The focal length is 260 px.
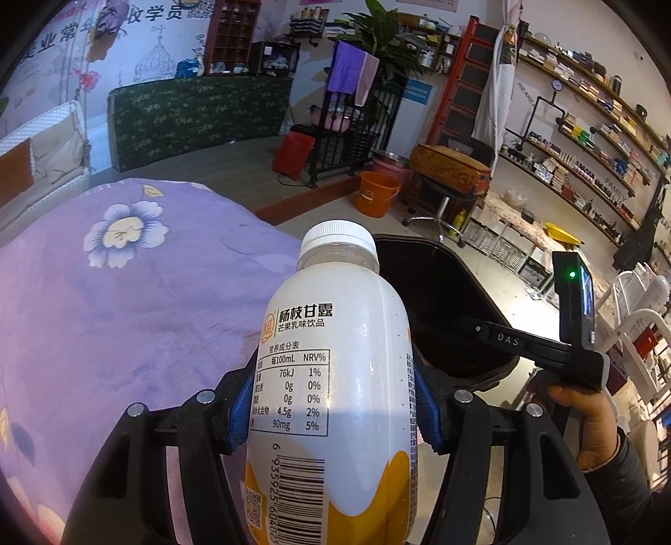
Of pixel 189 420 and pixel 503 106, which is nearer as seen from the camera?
pixel 189 420

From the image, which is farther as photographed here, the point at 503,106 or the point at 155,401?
the point at 503,106

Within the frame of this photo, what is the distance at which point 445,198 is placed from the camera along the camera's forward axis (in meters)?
1.663

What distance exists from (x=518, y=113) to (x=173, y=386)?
7.797 ft

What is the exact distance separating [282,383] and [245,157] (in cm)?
223.2

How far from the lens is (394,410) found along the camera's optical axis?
0.071 m

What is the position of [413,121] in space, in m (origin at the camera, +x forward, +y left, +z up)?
(1.897, -0.683, 1.426)

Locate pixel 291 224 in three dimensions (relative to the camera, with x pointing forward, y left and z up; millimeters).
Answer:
(1505, 271, 340)

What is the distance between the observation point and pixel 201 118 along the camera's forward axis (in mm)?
1735

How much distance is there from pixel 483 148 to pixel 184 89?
95.86 inches

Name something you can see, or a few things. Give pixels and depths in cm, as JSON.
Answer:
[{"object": "bin", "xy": [440, 302], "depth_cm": 49.1}, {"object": "purple flowered tablecloth", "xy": [126, 294], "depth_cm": 20.5}]

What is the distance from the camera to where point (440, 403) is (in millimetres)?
72

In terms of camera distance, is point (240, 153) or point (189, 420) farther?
point (240, 153)

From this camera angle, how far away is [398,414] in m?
0.071

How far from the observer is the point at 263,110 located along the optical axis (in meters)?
2.213

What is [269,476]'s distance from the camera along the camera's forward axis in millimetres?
60

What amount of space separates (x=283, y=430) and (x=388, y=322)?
0.172ft

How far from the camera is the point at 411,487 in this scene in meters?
0.060
